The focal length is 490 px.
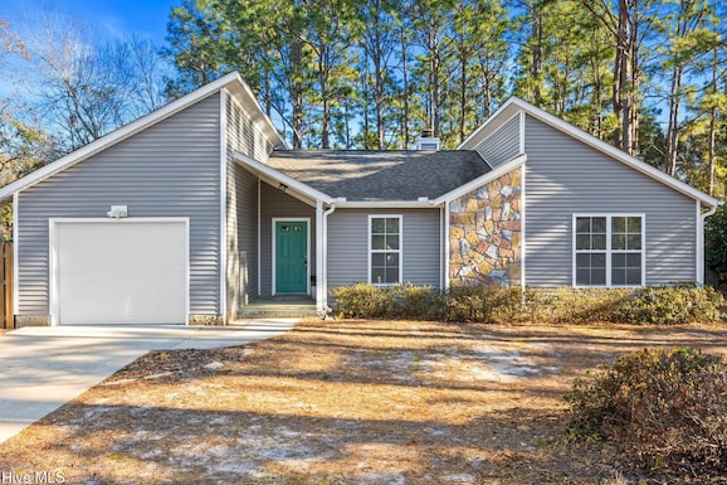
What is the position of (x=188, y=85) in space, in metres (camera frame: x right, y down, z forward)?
(-9.51, -8.51, 25.90)

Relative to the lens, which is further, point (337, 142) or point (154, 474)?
point (337, 142)

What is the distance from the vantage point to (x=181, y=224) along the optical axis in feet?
32.8

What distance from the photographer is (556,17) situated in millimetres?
20248

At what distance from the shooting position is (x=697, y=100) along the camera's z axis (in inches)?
825

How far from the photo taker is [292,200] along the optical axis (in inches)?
519

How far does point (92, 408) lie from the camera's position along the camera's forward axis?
5142 mm

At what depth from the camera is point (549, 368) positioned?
7.01 m

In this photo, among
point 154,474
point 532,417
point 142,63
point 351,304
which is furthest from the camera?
point 142,63

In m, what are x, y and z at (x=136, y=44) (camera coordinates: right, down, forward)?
(-11.92, -10.36, 24.99)

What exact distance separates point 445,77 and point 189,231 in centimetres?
1988

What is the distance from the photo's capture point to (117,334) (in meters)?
9.12

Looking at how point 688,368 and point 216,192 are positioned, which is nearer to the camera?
point 688,368

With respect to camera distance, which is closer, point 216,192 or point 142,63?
point 216,192

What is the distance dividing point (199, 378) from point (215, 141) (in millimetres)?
5370

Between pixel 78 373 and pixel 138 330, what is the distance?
3001 millimetres

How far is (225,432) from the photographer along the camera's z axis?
177 inches

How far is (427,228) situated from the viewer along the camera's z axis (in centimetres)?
1178

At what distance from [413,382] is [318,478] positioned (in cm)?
279

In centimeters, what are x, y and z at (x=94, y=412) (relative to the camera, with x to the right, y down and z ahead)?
(-279, 176, 503)

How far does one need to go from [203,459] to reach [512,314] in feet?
27.2

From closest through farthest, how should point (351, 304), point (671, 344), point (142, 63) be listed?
point (671, 344)
point (351, 304)
point (142, 63)

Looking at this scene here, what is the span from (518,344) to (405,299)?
3021mm
